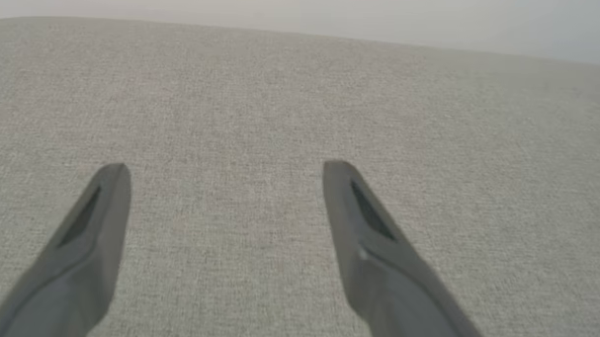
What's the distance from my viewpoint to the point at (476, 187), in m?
0.305 metres.
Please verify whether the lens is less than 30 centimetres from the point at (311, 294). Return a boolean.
True
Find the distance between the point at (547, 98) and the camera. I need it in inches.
15.2 inches.
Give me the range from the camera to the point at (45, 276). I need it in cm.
7.3 centimetres.
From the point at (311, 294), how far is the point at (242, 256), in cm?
3.8 centimetres.
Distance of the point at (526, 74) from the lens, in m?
0.410 metres.
